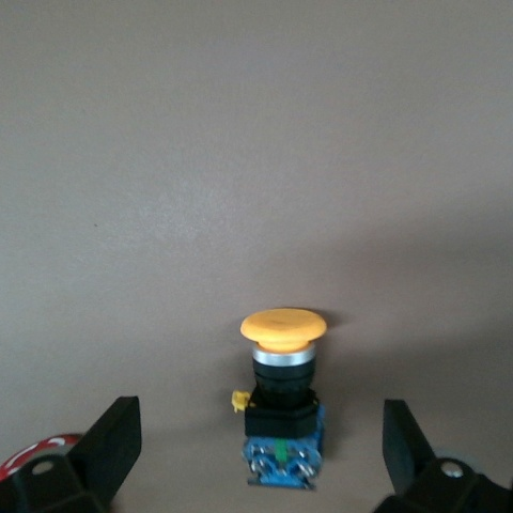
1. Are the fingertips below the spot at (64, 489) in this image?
No.
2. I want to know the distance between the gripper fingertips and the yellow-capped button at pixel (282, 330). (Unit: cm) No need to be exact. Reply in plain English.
The yellow-capped button at pixel (282, 330) sits 4cm from the gripper's fingertips.
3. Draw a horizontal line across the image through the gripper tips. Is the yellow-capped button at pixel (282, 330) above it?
Yes.
